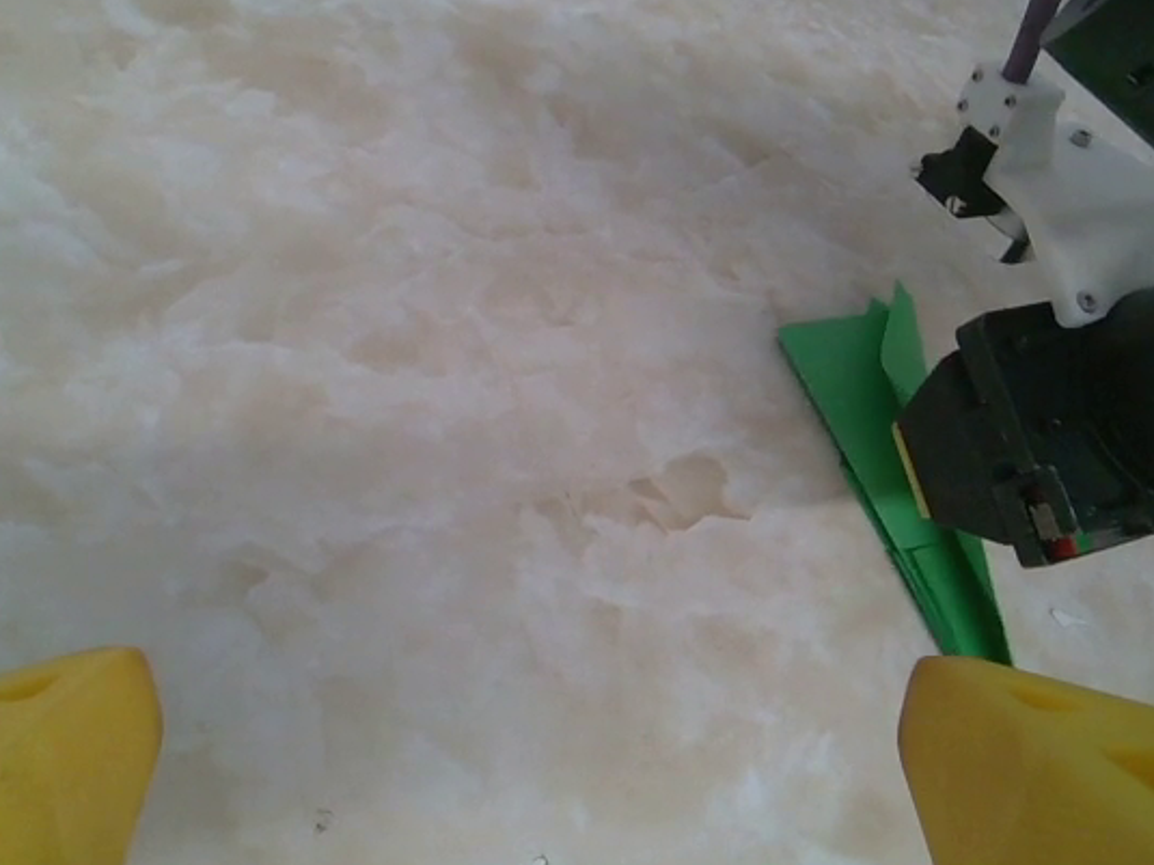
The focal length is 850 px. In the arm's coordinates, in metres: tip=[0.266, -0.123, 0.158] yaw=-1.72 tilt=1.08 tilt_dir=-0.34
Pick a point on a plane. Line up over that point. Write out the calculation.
Plane: pixel (844, 397)
Going straight down, the gripper lands at: (327, 837)
Offset right in the picture ≈ 0.180 m
Offset up in the picture ≈ 0.163 m
Picture right, in the arm's axes = (cos(yaw), sin(yaw)) = (cos(-1.72), sin(-1.72)) = (-0.149, -0.989)
Picture up, in the arm's axes = (-sin(yaw), cos(yaw)) = (0.989, -0.149)
Move = offset right × picture right + offset up × picture up = 0.180 × (-0.149, -0.989) + 0.163 × (0.989, -0.149) = (0.134, -0.202) m
Target = tip + move = (0.266, -0.123) + (0.134, -0.202) = (0.400, -0.325) m
Distance to move = √(0.134² + (-0.202)²) = 0.242 m
Lined up before the move (within 0.02 m)? 0.242 ≥ 0.02, so no
